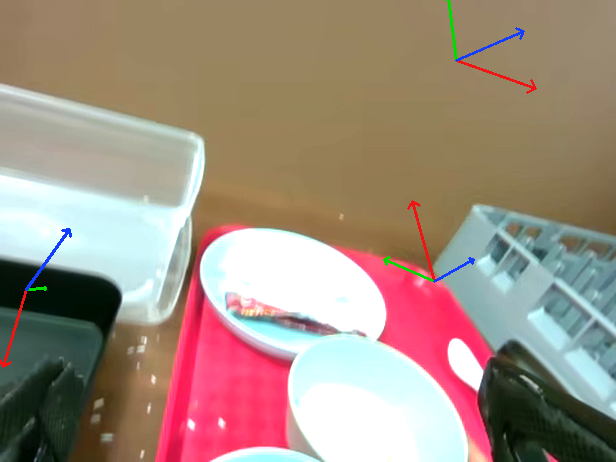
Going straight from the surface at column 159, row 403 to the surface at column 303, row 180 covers 16.4 inches.
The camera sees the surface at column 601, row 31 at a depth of 23.3 inches.
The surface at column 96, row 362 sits 10.3 inches from the camera.
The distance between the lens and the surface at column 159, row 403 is 10.7 inches.
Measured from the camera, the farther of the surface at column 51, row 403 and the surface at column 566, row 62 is the surface at column 566, row 62.
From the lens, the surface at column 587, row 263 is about 25.0 inches away.
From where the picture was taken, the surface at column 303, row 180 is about 24.8 inches away.
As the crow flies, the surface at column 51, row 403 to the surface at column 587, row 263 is 28.4 inches.
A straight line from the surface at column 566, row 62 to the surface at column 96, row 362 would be 27.0 inches long.
